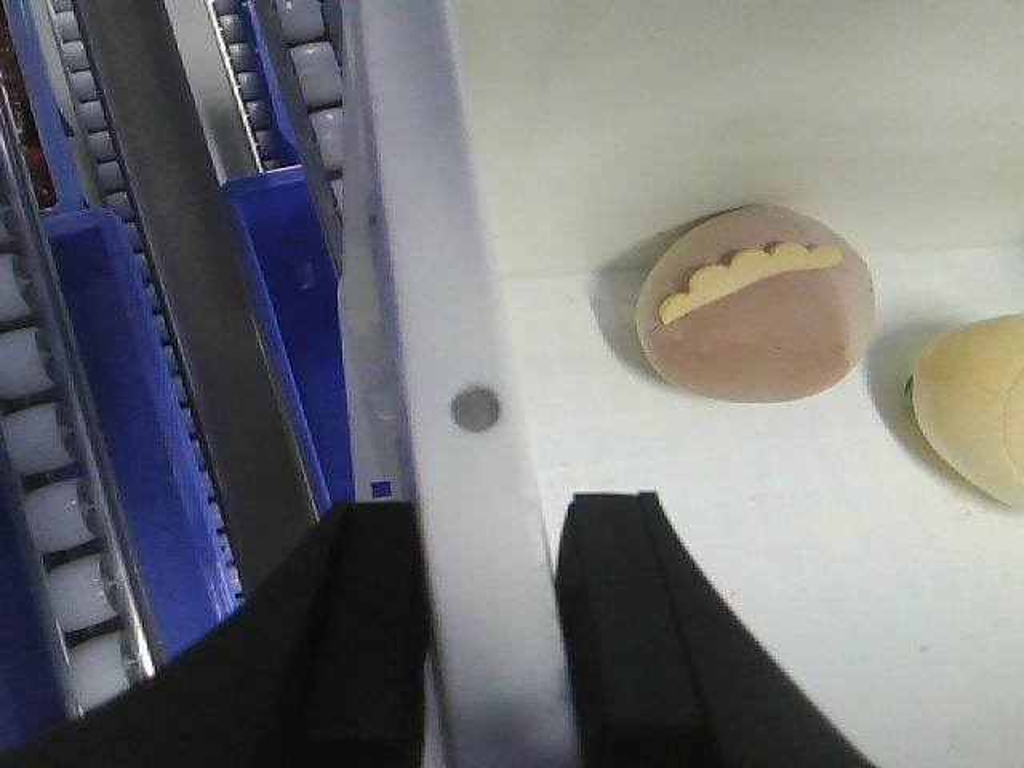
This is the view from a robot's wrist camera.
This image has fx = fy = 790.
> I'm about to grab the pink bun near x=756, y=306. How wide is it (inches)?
Approx. 3.6in.
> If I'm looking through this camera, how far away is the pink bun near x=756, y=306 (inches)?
Approx. 11.5in.
